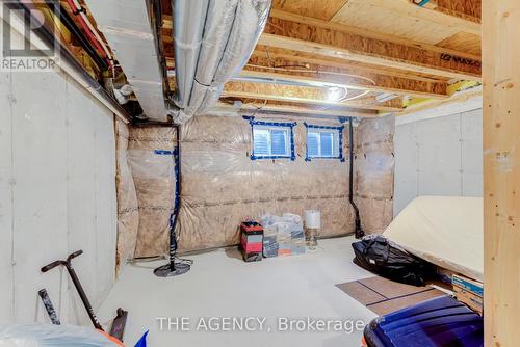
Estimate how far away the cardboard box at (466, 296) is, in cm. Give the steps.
Endpoints: (453, 274), (482, 314)
Real size ≈ 44.2 cm
Size in pixels = √((482 − 453)² + (314 − 274)²) = 49 px
Focal length ≈ 240 px
Depth = focal length × real size / size in pixels = 240 × 44.2 / 49 = 216.5 cm
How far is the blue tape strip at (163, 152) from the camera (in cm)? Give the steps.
Endpoints: (154, 151), (173, 152)
Real size ≈ 31.0 cm
Size in pixels = √((173 − 154)² + (152 − 151)²) = 19 px
Depth = focal length × real size / size in pixels = 240 × 31.0 / 19 = 391.6 cm
